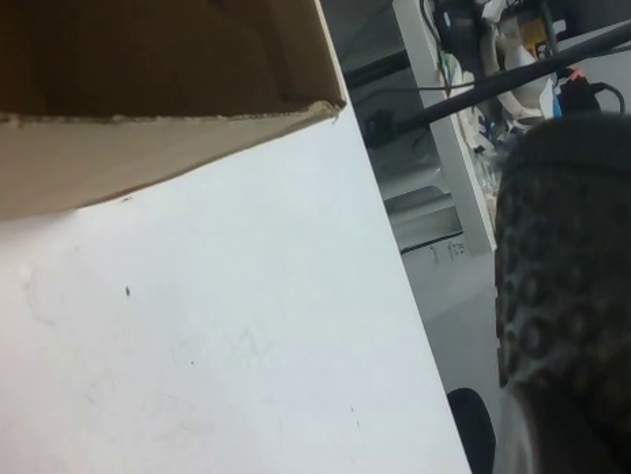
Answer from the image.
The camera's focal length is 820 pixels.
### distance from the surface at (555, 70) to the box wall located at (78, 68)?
roughly 63.3 centimeters

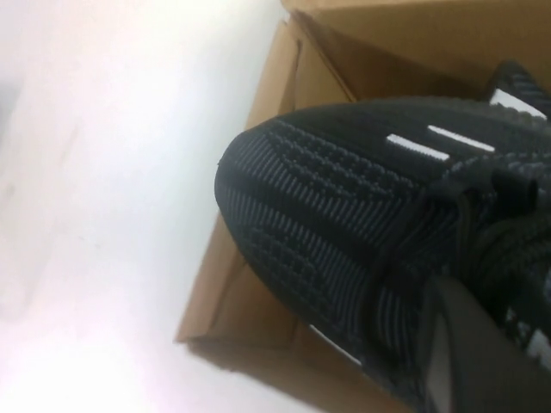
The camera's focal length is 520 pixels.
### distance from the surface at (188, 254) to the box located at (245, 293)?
roughly 15.9 centimeters

